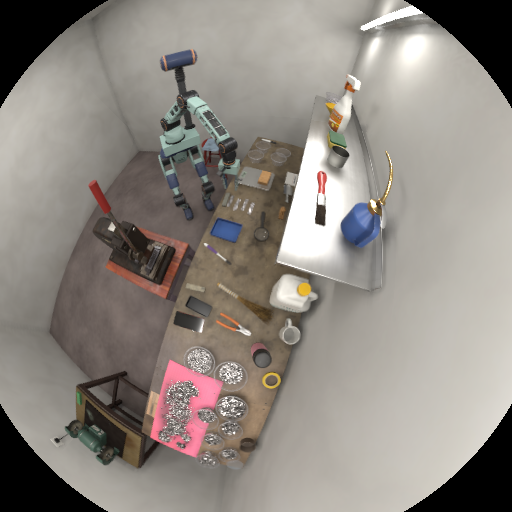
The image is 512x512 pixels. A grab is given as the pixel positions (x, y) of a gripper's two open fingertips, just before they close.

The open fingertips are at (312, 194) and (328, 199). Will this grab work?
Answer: Yes

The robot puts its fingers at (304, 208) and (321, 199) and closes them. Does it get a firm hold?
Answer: No

